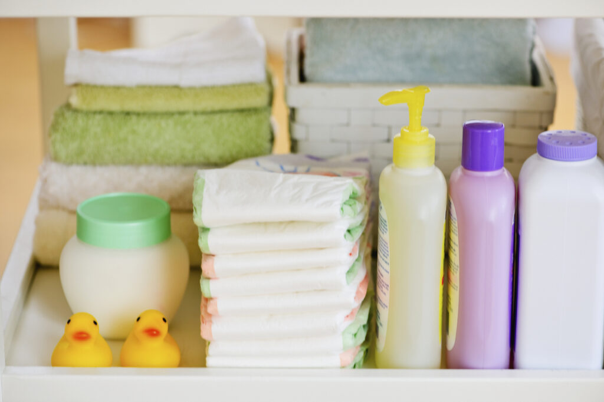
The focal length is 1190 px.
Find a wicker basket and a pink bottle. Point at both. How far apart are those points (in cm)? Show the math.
Wicker basket: pixel (443, 114), depth ~ 103.2 cm
Pink bottle: pixel (481, 251), depth ~ 88.3 cm
Gap across the image ~ 11.3 cm
Depth gap = 103.2 - 88.3 = 14.9 cm
Straight-line distance = sqrt(gap across the image**2 + depth gap**2) = sqrt(11.3**2 + 14.9**2) = 18.7 cm
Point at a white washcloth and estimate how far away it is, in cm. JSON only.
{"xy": [177, 61], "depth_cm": 107.0}
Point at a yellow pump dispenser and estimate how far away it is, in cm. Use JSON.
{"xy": [411, 245], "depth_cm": 88.6}
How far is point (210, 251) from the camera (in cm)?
89.4
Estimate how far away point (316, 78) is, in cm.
105.0
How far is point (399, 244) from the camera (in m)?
0.889
